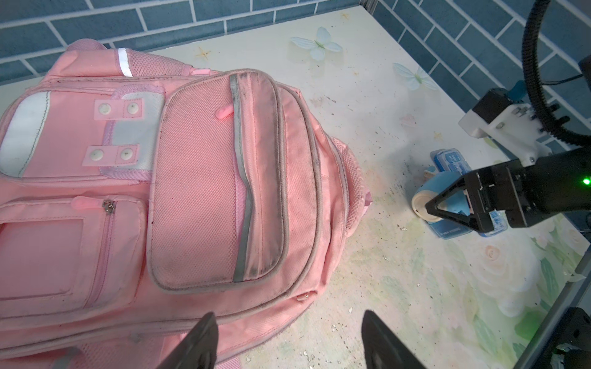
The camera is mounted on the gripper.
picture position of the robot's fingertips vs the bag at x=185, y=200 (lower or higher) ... lower
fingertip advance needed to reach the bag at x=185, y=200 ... 15 centimeters
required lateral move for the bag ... left
